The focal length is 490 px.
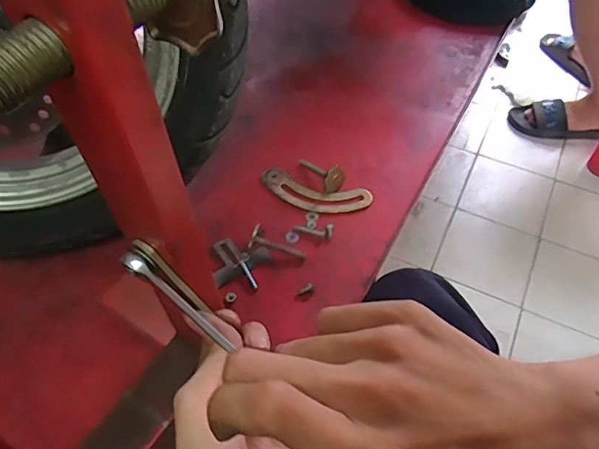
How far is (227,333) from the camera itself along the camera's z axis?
0.258m

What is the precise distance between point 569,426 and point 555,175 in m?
1.208

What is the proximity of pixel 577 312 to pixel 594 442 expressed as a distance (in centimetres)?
95.0

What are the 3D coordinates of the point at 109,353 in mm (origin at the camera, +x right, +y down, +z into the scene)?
(-181, 123, 471)

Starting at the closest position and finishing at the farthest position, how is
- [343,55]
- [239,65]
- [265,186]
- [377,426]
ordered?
1. [377,426]
2. [239,65]
3. [265,186]
4. [343,55]

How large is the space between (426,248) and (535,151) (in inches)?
18.72

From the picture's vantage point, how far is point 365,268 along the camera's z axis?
511 millimetres

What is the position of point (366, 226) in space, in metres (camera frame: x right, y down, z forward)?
(0.075, 0.002, 0.544)

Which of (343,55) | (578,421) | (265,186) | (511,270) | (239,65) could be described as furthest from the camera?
(511,270)

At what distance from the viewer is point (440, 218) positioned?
3.827ft

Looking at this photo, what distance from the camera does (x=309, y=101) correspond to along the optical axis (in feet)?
2.272

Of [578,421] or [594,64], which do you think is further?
[594,64]

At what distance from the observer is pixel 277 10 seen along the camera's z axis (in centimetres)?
83.4

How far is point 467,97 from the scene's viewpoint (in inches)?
26.73

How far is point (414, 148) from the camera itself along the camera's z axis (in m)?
0.626

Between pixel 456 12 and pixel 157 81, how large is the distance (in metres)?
0.552

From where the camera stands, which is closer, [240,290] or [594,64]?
[240,290]

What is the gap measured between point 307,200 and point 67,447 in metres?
0.337

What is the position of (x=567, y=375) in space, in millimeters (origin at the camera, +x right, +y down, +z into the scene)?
(115, 65, 206)

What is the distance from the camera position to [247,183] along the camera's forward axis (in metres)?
0.598

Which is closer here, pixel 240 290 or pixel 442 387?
pixel 442 387

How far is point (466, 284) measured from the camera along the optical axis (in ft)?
3.443

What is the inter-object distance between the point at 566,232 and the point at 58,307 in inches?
42.52
